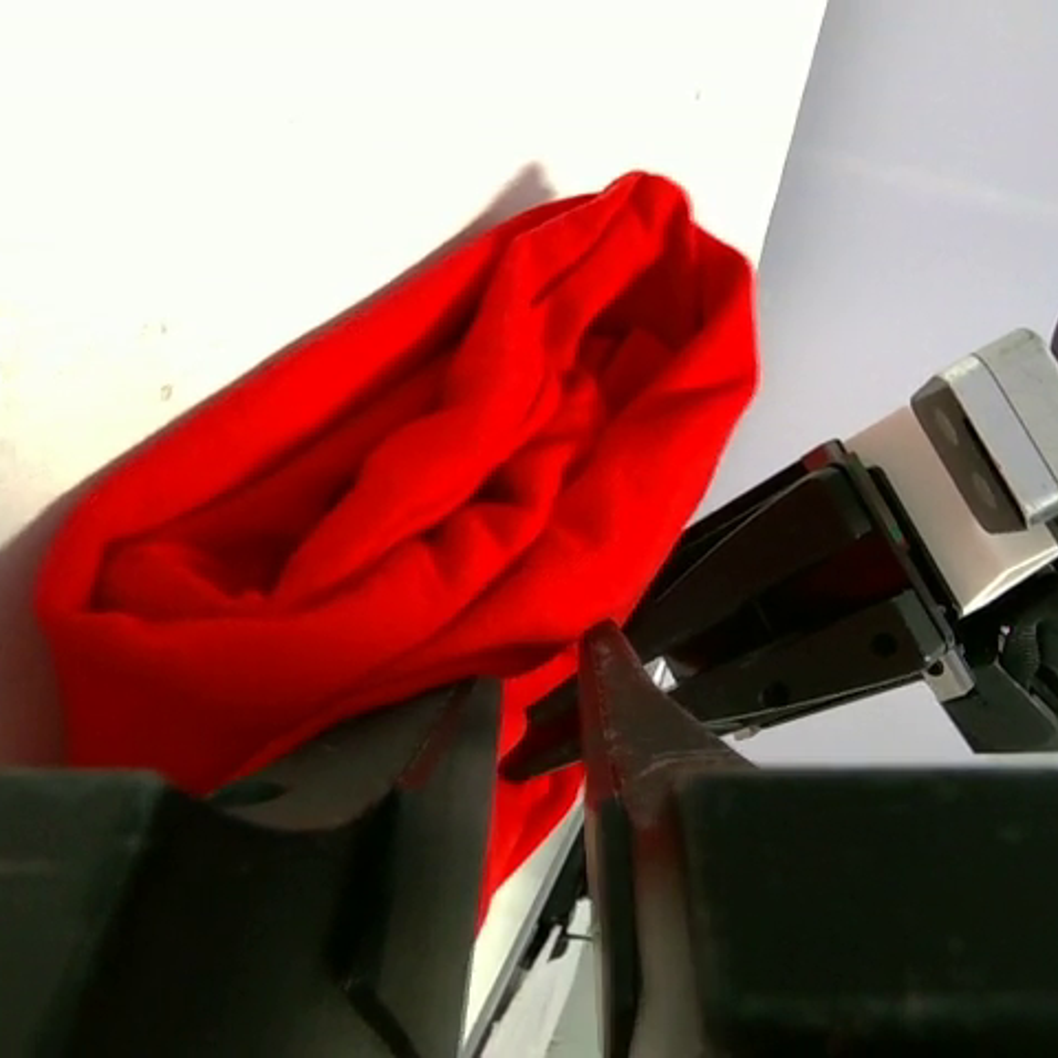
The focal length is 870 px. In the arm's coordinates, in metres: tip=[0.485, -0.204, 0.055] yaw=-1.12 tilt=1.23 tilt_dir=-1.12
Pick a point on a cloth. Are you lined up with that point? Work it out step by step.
Cloth: pixel (455, 483)
Where the gripper would land if lowered vertically: (339, 574)
Error right in the image ≈ 0.003 m
Error up in the image ≈ 0.030 m
Image right, in the arm's axes = (cos(yaw), sin(yaw)) = (cos(-1.12), sin(-1.12)) = (0.436, -0.900)
Image up, in the arm's axes = (-sin(yaw), cos(yaw)) = (0.900, 0.436)
Move = error right * image right + error up * image up = 0.003 * (0.436, -0.900) + 0.030 * (0.900, 0.436) = (0.028, 0.010) m
Target = tip + move = (0.485, -0.204) + (0.028, 0.010) = (0.513, -0.194) m
Distance to move = sqrt(0.028^2 + 0.010^2) = 0.030 m
Lined up (within 0.02 m)? 0.030 >= 0.02, so no
